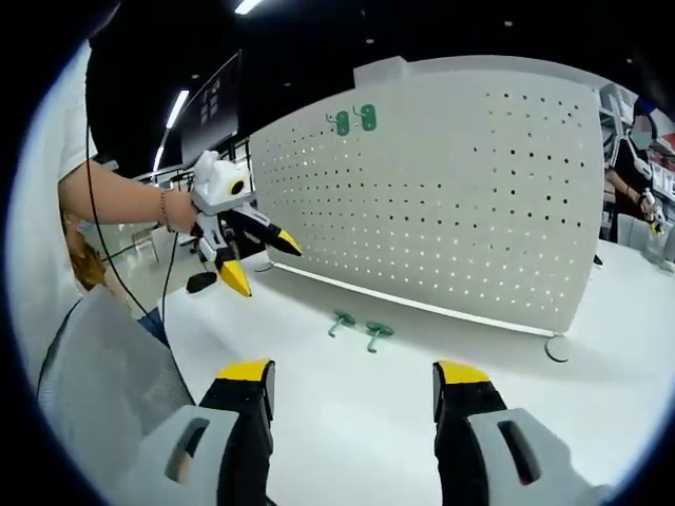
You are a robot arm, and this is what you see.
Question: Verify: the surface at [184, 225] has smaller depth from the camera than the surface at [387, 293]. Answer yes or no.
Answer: yes

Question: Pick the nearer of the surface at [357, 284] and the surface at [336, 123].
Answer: Closer: the surface at [336, 123]

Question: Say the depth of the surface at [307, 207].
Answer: 45 centimeters.

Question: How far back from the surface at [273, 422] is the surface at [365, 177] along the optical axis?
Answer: I'd say 16 centimeters.

